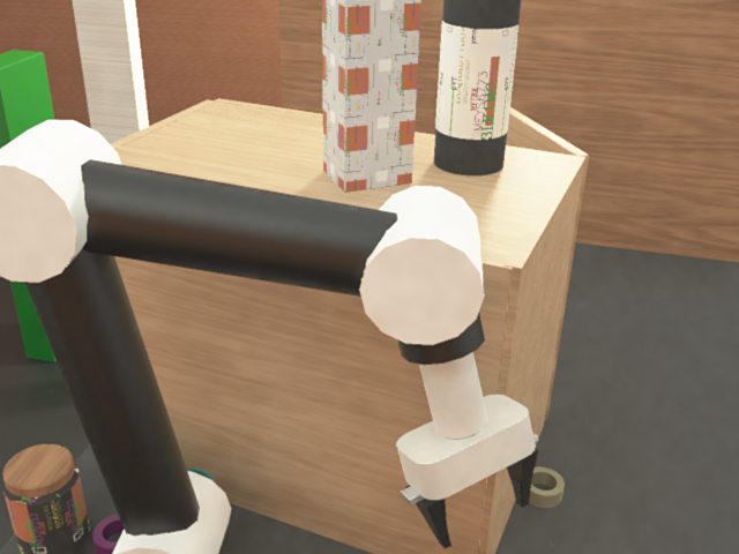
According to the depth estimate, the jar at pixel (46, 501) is 817 millimeters from the camera.
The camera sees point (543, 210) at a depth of 772 millimeters.
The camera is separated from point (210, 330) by 835 millimeters.
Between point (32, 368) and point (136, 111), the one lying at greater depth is point (32, 368).
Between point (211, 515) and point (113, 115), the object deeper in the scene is point (113, 115).
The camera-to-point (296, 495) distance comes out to 894 millimeters.
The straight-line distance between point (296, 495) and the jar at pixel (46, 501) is 258 millimeters.
